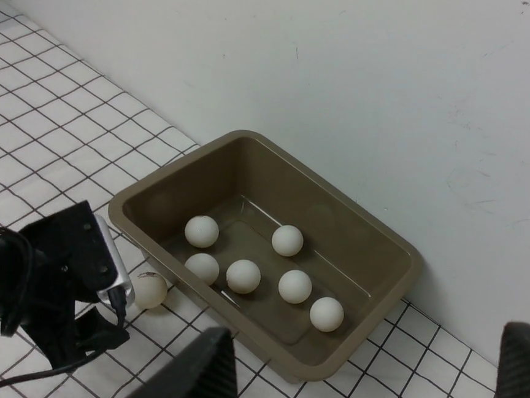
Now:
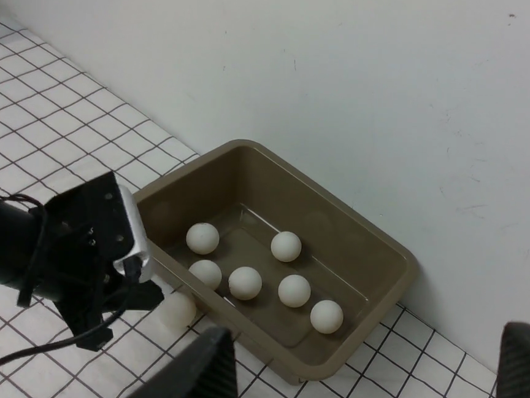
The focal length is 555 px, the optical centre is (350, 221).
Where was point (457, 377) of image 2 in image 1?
[463, 374]
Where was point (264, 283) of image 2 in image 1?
[263, 277]
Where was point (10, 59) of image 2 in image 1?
[5, 46]
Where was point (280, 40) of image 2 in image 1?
[281, 26]
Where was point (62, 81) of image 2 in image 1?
[59, 69]
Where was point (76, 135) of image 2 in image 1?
[73, 125]
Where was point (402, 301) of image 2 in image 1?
[406, 297]
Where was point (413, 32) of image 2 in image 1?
[419, 18]
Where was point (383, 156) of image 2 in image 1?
[387, 148]
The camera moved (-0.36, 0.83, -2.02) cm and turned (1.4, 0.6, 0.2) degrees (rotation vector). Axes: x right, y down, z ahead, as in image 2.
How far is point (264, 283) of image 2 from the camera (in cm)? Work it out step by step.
In image 1: (263, 277)
Lens distortion: small
Corrected for the turn = (263, 277) rotated by (-1.4, -0.6, -0.2) degrees = (257, 291)
Disparity in y = 291 - 283 = 8 px, too small to triangulate
Depth by eye ~ 70.5 cm
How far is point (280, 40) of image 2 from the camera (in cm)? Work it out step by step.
In image 1: (281, 26)
Lens distortion: small
Corrected for the turn = (281, 26) rotated by (-1.4, -0.6, -0.2) degrees = (275, 41)
Disparity in x = 275 - 280 = -5 px, too small to triangulate
Depth by eye ~ 64.1 cm
